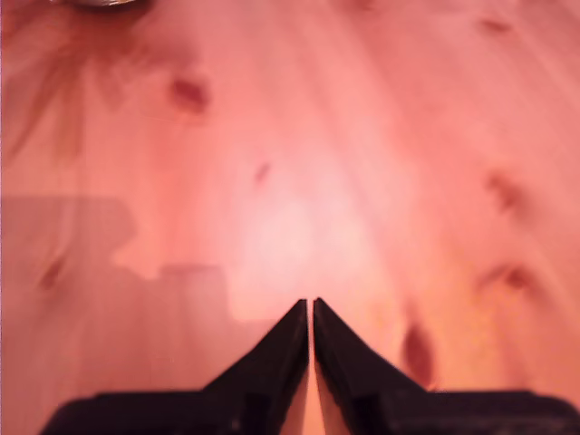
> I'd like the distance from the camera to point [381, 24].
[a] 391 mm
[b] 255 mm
a
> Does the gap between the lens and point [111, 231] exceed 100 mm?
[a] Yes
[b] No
a
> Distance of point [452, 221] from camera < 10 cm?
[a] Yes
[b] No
b
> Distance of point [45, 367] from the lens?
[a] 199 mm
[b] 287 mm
a
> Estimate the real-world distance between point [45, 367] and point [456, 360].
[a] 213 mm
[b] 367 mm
a
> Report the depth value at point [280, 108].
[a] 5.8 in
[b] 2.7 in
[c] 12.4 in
c
